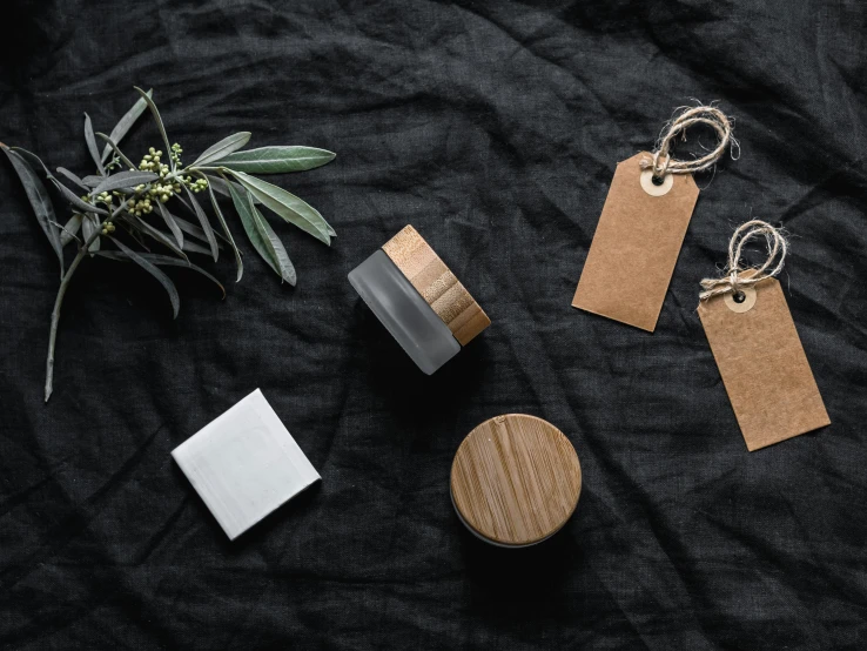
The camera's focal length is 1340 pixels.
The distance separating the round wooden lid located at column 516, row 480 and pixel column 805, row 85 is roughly 229 mm.
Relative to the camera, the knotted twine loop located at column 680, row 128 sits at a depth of 628 mm.
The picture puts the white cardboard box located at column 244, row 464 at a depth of 615 mm.
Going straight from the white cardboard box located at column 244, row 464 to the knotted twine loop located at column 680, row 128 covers 256 mm.
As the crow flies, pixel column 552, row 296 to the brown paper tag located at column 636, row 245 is 46 mm.
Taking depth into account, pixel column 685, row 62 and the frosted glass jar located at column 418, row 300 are 173 mm apart.
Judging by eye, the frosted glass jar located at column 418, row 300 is 596 mm from the camera.
